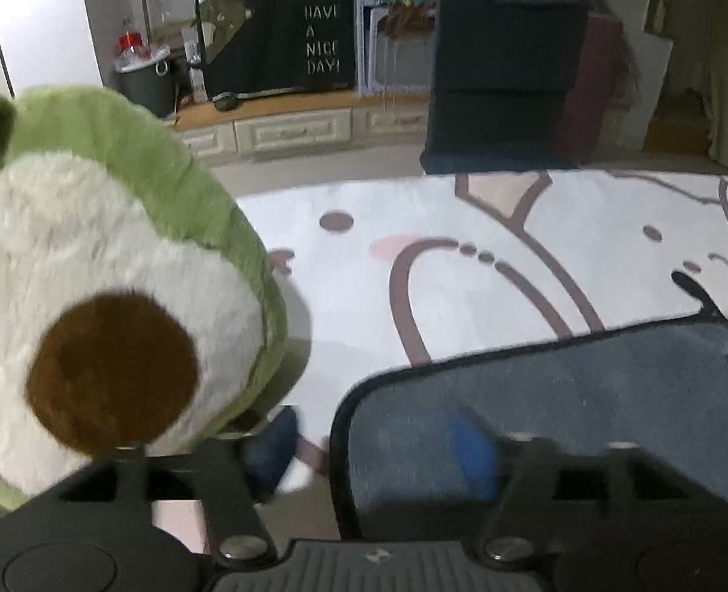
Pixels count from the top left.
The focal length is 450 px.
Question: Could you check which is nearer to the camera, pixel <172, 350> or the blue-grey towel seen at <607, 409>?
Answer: pixel <172, 350>

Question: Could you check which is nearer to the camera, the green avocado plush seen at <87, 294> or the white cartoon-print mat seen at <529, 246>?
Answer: the green avocado plush

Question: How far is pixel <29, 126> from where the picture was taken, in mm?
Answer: around 130 mm

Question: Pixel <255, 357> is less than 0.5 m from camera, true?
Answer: yes

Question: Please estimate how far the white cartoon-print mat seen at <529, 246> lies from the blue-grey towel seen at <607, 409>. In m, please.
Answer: around 0.137 m

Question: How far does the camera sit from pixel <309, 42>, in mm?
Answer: around 1586 mm

